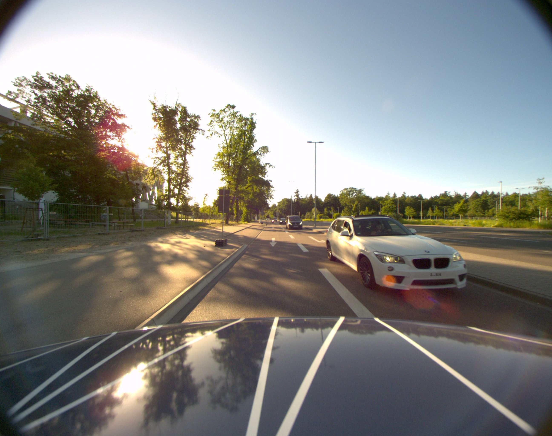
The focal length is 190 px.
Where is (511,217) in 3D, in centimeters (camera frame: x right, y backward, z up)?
(2564, -2116, 29)

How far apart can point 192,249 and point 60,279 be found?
4748 mm

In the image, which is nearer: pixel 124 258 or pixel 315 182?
pixel 124 258

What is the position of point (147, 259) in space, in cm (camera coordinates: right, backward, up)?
(-474, -709, -145)

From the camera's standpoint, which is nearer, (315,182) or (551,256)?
(551,256)

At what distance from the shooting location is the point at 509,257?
727 cm

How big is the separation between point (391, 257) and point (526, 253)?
8.69m

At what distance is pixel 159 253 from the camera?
8460mm

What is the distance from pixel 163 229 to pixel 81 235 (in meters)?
6.90

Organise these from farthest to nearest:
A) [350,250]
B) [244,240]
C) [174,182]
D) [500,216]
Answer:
1. [174,182]
2. [500,216]
3. [244,240]
4. [350,250]

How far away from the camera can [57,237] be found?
12.4m

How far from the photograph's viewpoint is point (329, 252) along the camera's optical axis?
6795 mm

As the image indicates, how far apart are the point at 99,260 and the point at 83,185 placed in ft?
87.2

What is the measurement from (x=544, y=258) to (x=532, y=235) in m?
12.5

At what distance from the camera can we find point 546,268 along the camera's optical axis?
563 centimetres

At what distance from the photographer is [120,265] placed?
6.22 meters

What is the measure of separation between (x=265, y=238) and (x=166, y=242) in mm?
7371

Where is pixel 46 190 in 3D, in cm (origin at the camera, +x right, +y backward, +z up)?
(-1610, -1356, 208)

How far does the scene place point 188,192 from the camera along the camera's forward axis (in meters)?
33.7

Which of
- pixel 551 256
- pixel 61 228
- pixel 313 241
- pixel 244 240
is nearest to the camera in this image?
pixel 551 256

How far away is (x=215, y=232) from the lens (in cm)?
1940

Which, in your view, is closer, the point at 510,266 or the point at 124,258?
the point at 510,266

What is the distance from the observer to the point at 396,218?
40825mm
